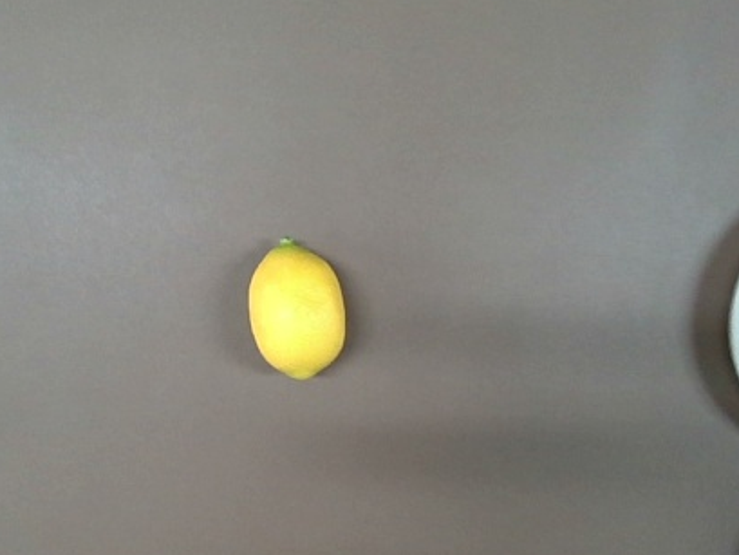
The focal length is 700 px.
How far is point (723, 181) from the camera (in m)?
0.484
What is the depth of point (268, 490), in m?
0.512
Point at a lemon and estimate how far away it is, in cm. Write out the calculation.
Pixel: (293, 291)
Edge pixels: (291, 239), (301, 377)
Size in the image = sqrt((301 - 291)^2 + (377 - 239)^2) = 138 px
Real size ≈ 9.2 cm
Depth = focal length * real size / size in the image = 700 * 9.2 / 138 = 46.7 cm
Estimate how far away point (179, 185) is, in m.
0.483
